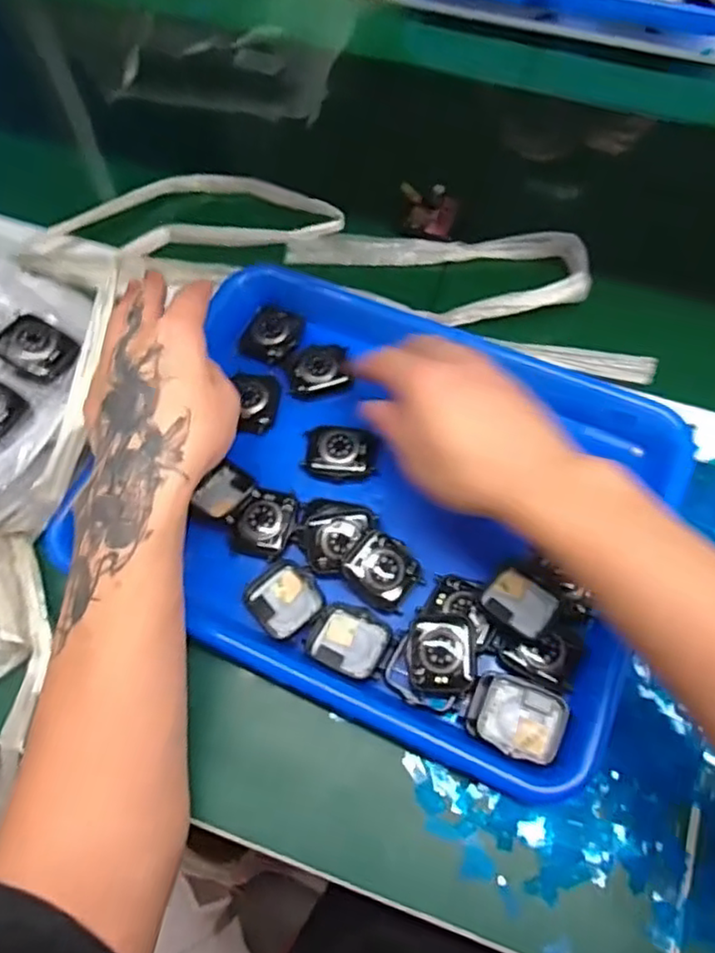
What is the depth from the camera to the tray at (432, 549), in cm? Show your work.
Edges: (207, 320), (687, 496)
Real size parallel to the image plane: about 31.8 cm
Size in the image = sqrt((687 - 207)^2 + (496 - 320)^2) = 511 px
Focal length: about 650 px
Distance from the camera = focal length * real size / size in the image = 650 * 31.8 / 511 = 40.5 cm
